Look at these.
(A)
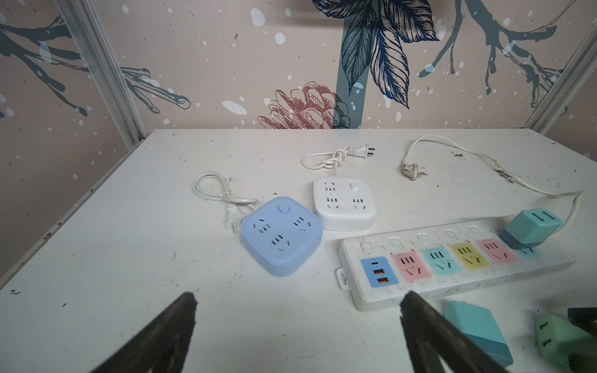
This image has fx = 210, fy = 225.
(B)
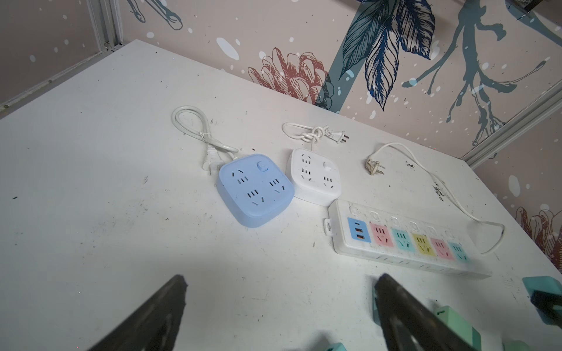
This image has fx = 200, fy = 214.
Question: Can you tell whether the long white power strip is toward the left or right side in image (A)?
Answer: right

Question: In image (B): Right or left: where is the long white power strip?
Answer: right

